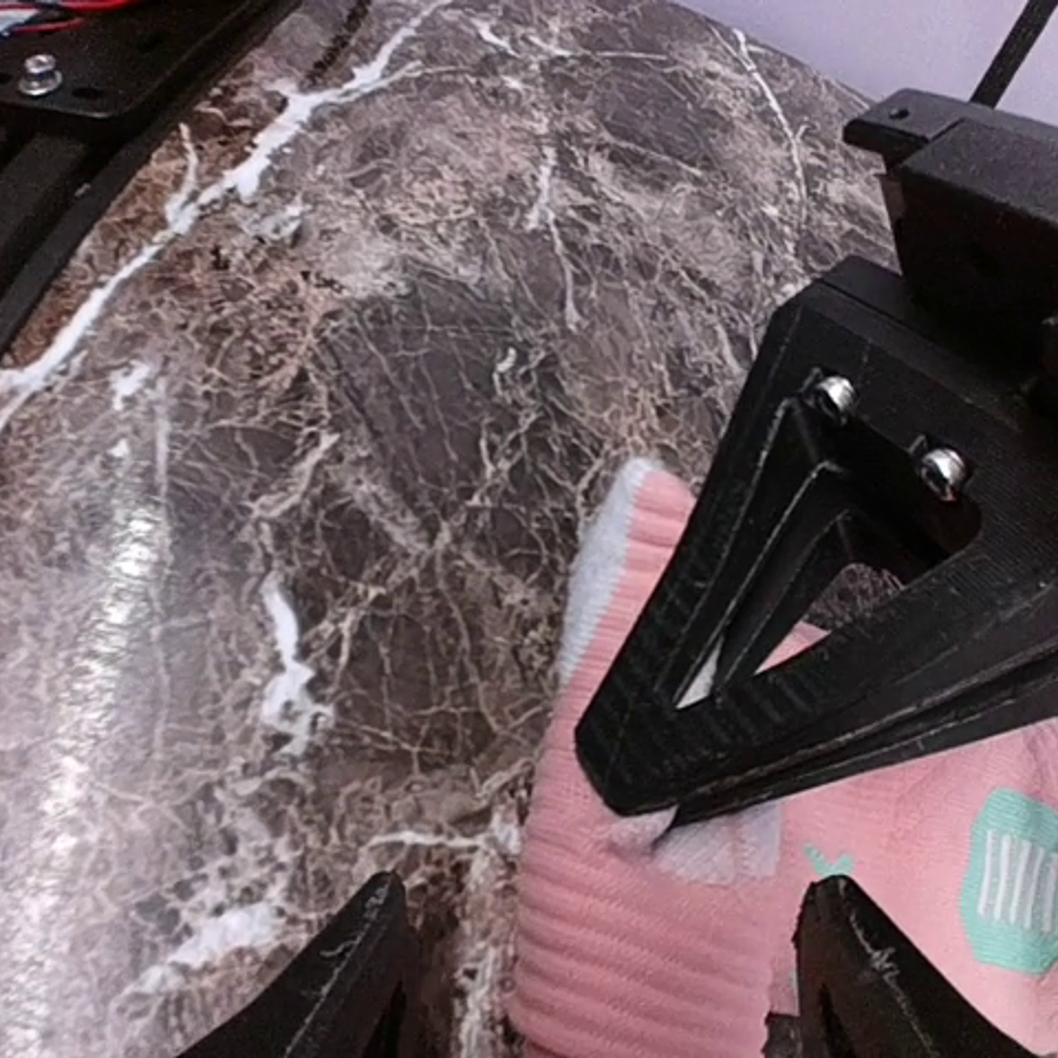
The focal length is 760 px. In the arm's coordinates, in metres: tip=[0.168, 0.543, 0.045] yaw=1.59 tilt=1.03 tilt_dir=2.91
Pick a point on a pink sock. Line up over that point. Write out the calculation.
Pink sock: at (1010, 849)
Spot straight below the gripper: (578, 915)
Offset right in the picture ≈ 0.116 m
Offset up in the picture ≈ 0.010 m
Picture right, in the arm's axes = (cos(yaw), sin(yaw)) = (cos(1.59), sin(1.59)) = (-0.019, 1.000)
Picture up, in the arm's axes = (-sin(yaw), cos(yaw)) = (-1.000, -0.019)
Move = offset right · picture right + offset up · picture up = 0.116 · (-0.019, 1.000) + 0.010 · (-1.000, -0.019) = (-0.012, 0.116) m
Goal = tip + move = (0.168, 0.543) + (-0.012, 0.116) = (0.156, 0.659) m
Length of the move = √((-0.012)² + 0.116²) = 0.117 m
Lined up to begin with (within 0.02 m)? 0.117 ≥ 0.02, so no
